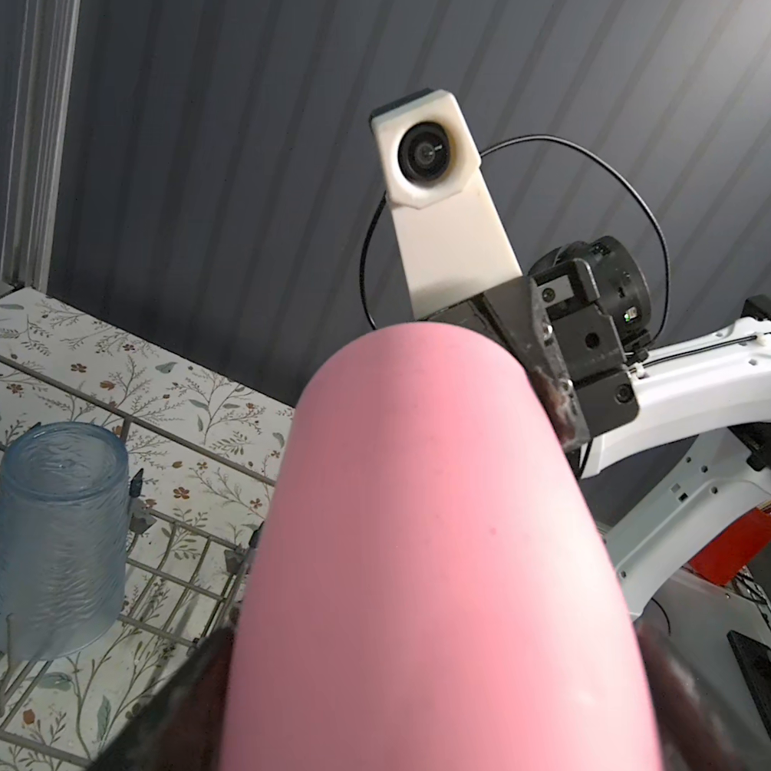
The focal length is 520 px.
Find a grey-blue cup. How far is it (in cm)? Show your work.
Position in the image: (57, 566)
Edge pixels: (52, 657), (65, 422)
Apparent span = sqrt((65 - 52)**2 + (657 - 422)**2) = 235 px
Real span ~ 15.2 cm
Depth = focal length * real span / apparent span = 520 * 15.2 / 235 = 33.6 cm
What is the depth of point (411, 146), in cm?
19.2
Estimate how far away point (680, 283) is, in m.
0.692
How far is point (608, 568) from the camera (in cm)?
8.9
